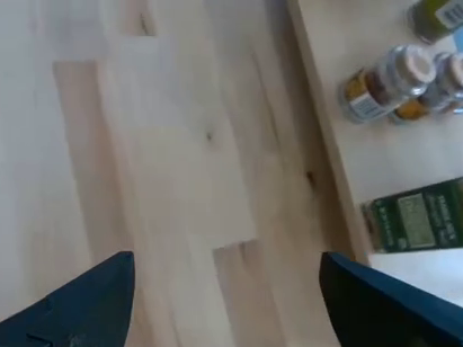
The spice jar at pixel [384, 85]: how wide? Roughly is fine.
35 millimetres
